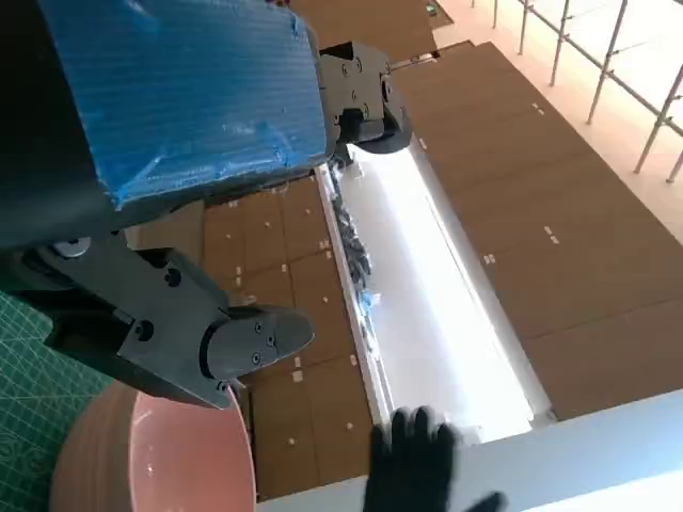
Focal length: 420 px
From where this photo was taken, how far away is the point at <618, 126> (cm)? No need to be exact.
About 282 cm.
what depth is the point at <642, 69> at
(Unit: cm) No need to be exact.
About 288 cm.
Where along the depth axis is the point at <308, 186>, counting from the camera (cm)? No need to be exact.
About 269 cm.
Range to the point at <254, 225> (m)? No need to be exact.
About 2.58 m.
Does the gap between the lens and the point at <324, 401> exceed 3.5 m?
No.
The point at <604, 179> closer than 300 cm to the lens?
Yes.
